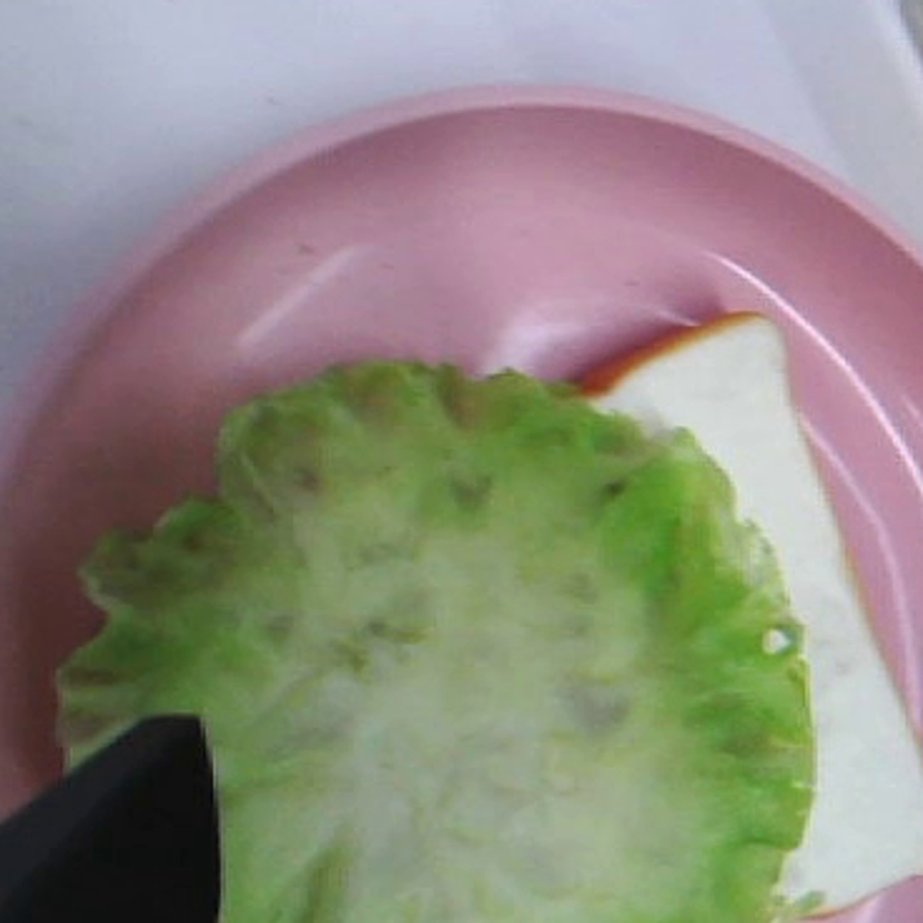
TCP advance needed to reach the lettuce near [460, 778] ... 5.3 cm
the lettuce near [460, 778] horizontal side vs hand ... left
